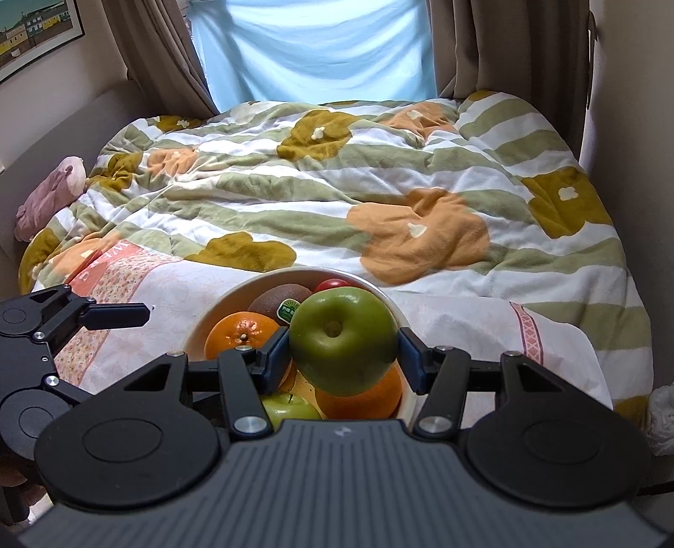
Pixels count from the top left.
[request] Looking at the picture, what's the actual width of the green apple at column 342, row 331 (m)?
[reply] 0.044 metres
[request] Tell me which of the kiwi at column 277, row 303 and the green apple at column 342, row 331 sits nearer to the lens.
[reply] the green apple
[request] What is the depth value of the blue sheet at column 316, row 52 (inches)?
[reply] 46.6 inches
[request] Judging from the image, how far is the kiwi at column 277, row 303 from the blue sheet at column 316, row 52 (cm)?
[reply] 134.3 centimetres
